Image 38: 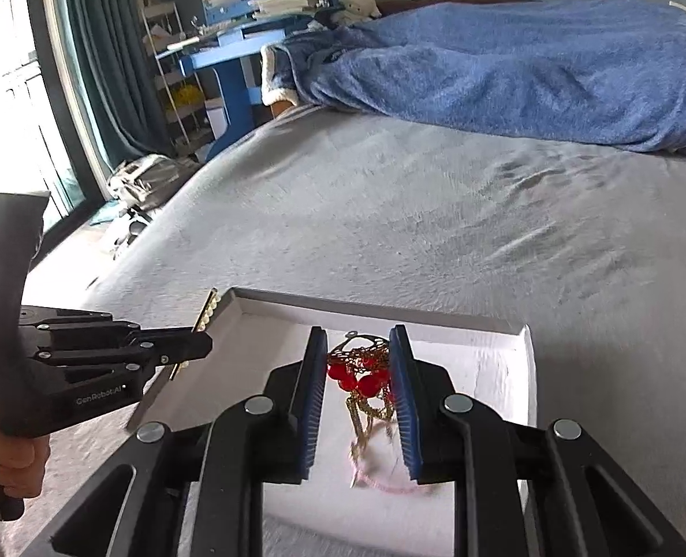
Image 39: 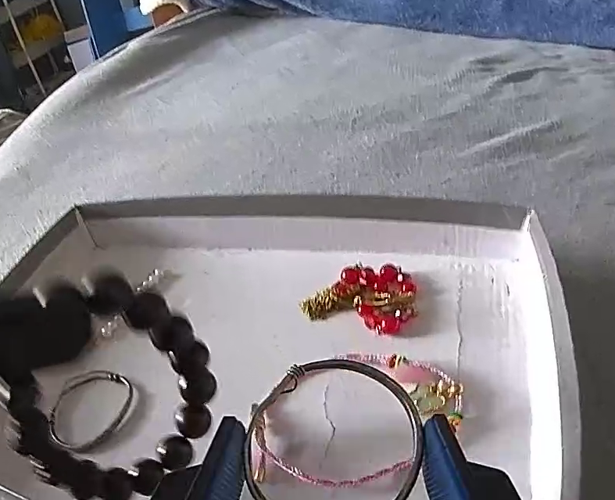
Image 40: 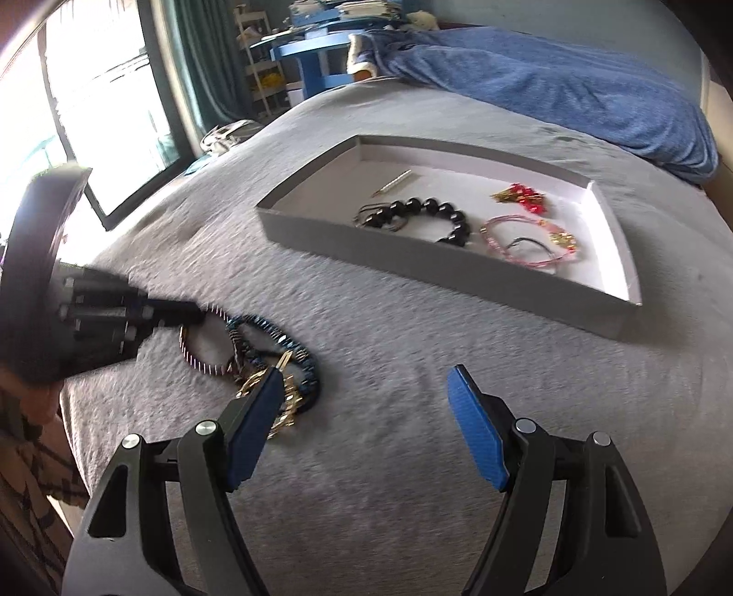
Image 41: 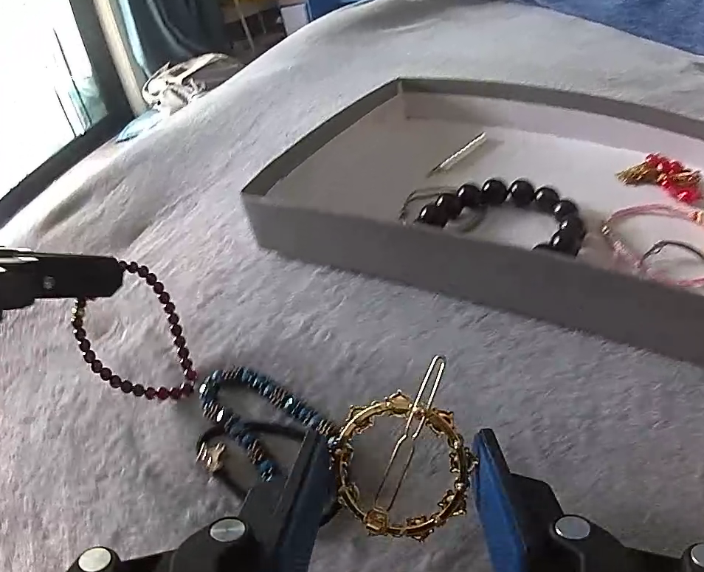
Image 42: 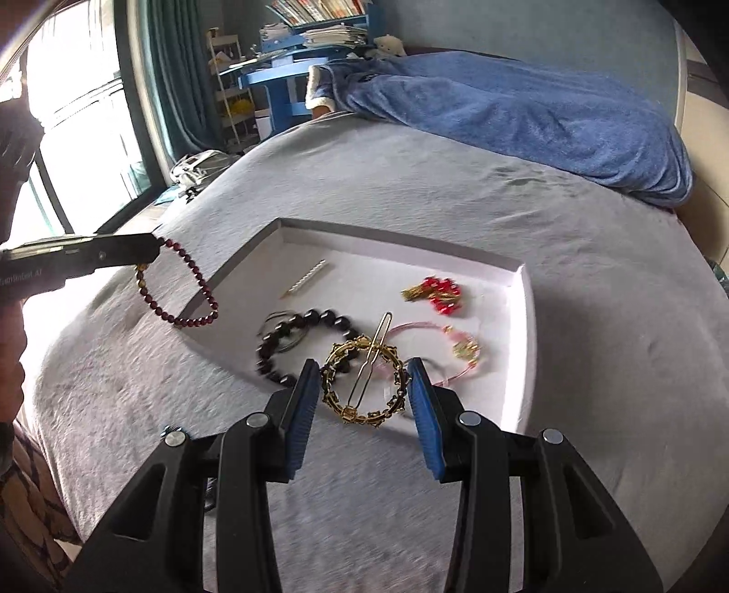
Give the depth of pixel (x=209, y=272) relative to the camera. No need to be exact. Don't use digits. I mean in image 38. Four hundred forty-five millimetres
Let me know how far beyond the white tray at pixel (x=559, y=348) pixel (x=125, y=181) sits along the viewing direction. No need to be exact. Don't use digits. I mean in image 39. Two hundred forty millimetres
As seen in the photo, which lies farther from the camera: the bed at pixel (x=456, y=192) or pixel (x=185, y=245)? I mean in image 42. The bed at pixel (x=456, y=192)
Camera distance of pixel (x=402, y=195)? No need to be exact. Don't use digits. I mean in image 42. Four hundred twenty-eight millimetres
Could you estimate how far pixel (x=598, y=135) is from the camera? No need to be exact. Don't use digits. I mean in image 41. Two hundred seventy-three millimetres
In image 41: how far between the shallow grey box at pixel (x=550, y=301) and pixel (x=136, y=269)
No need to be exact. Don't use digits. One hundred eighty-eight millimetres
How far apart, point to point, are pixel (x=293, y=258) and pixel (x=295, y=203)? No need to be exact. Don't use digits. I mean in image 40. Sixty-five millimetres
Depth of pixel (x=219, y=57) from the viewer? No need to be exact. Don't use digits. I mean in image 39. Six hundred eighty-three millimetres
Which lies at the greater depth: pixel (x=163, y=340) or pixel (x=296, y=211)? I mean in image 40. Pixel (x=296, y=211)
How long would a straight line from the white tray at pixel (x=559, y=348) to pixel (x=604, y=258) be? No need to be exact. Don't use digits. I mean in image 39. One hundred twenty millimetres
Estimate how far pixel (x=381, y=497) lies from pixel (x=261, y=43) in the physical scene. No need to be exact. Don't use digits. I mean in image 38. One thousand five hundred three millimetres
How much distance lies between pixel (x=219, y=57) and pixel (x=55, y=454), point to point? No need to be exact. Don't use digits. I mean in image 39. Six hundred sixty-eight millimetres
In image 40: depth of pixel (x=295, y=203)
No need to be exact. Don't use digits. Two hundred forty-seven millimetres
